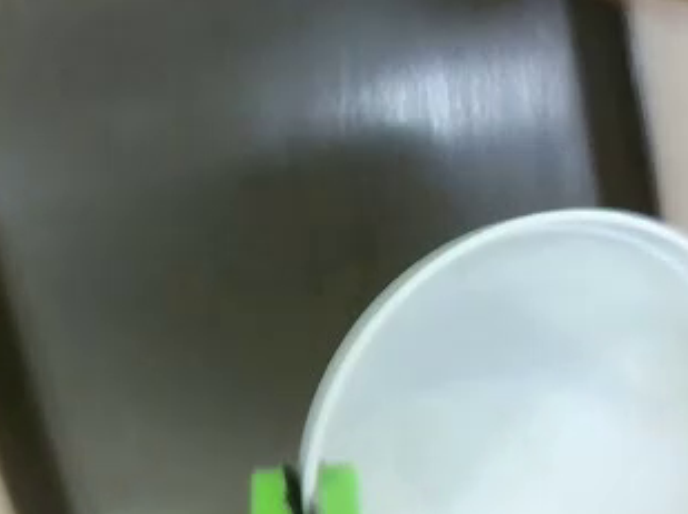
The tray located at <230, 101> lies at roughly 30.8 centimetres from the camera.
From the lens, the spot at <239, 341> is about 33.2 centimetres away.
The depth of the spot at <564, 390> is 16.5 centimetres.
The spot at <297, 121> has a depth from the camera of 31.2 centimetres.
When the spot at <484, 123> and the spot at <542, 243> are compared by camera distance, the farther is the spot at <484, 123>.
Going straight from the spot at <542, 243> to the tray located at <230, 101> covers 18.4 centimetres.
